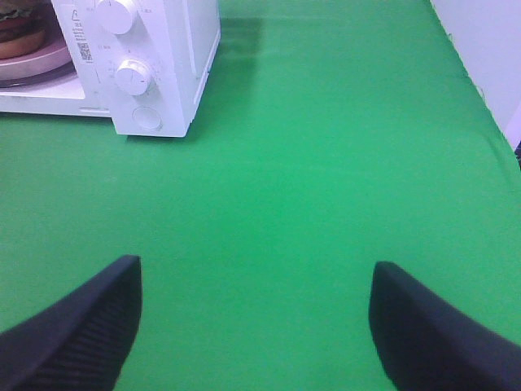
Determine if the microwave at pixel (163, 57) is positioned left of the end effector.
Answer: Yep
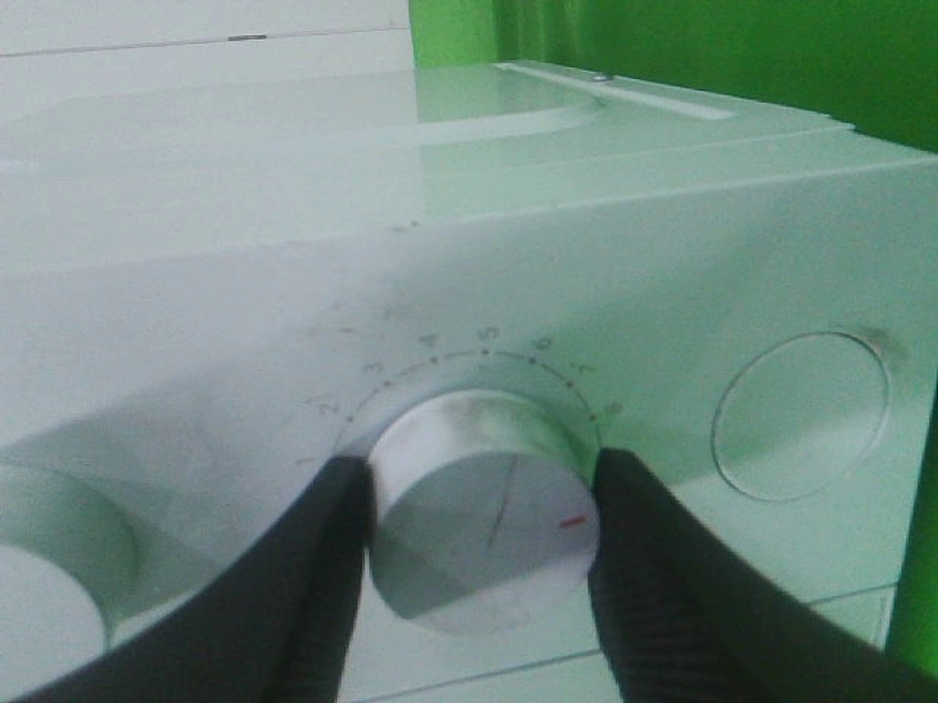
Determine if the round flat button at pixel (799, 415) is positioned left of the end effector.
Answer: Nope
